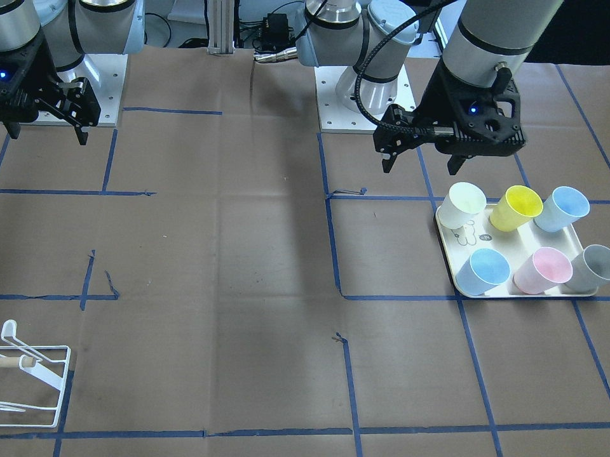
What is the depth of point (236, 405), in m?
0.76
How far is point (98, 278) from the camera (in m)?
0.86
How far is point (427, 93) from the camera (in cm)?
50.6
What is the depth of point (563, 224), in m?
0.92
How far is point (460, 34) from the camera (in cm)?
43.4
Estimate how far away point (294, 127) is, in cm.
108.5
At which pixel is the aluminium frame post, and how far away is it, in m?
(220, 13), 1.090 m
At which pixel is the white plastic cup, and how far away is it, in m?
(462, 201), 0.943 m
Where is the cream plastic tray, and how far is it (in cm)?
(515, 244), 94.2 cm
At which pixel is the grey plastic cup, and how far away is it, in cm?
(598, 264), 87.9 cm
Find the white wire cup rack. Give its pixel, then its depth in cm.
(6, 397), 74.7 cm
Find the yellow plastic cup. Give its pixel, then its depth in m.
(518, 204), 0.933 m
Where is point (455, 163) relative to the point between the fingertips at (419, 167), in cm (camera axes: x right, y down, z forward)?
4.4, -0.4, -1.5
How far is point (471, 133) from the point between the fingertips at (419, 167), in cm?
18.0
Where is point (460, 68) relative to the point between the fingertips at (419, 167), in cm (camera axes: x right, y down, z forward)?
-2.1, -7.6, -16.7
